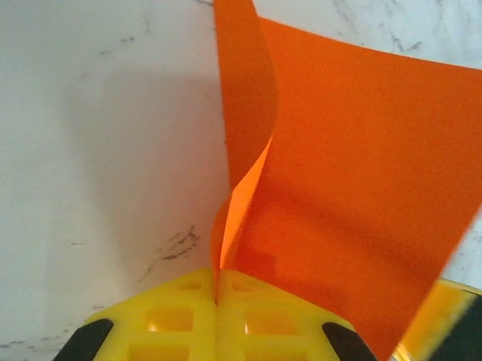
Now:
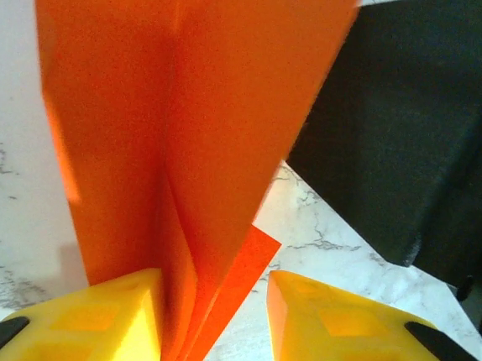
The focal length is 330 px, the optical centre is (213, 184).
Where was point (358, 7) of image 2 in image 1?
moved
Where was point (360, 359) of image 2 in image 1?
on the gripper
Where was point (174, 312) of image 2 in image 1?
moved
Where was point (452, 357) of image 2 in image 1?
on the gripper
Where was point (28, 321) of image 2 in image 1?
on the gripper
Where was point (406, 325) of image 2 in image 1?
on the gripper
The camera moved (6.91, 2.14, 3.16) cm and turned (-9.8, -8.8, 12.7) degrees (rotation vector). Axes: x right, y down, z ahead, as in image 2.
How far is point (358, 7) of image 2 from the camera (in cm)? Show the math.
In image 1: it moved, so can't triangulate
Depth by eye ≈ 6.9 cm
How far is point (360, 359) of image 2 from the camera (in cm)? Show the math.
In image 1: it moves with the camera, so can't triangulate
Depth by eye ≈ 5.7 cm
